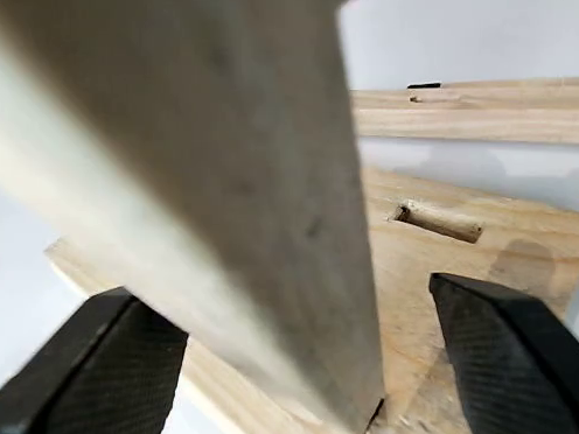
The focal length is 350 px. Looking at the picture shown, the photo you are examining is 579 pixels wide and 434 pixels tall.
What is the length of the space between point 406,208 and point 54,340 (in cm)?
14.2

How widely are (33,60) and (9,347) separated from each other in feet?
0.711

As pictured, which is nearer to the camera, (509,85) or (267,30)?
(267,30)

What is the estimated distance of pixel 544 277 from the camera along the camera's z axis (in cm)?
11.1

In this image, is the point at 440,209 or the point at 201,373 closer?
the point at 201,373

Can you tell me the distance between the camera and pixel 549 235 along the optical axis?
4.89 inches

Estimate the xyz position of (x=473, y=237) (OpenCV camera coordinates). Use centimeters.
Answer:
(7.5, 0.8, 14.0)

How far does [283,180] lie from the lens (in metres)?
0.047

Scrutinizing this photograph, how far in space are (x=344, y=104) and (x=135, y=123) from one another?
0.027 m

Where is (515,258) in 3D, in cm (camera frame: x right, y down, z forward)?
(7.8, 1.4, 11.7)

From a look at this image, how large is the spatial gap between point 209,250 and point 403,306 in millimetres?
95

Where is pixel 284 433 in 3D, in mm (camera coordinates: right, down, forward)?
(-2, 63, 97)

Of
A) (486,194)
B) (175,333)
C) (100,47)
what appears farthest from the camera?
(486,194)

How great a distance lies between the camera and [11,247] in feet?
0.916

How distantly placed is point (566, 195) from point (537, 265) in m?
0.074

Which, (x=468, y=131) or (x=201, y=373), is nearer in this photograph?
(x=201, y=373)

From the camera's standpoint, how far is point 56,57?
1.35 inches

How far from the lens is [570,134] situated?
180 millimetres

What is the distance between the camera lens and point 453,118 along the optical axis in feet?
0.710

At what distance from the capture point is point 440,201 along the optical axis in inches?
6.10

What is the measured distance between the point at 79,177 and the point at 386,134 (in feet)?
0.775

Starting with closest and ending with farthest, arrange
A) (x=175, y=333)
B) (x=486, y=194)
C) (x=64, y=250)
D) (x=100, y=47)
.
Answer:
(x=100, y=47)
(x=175, y=333)
(x=486, y=194)
(x=64, y=250)

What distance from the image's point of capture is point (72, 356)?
5.6 cm
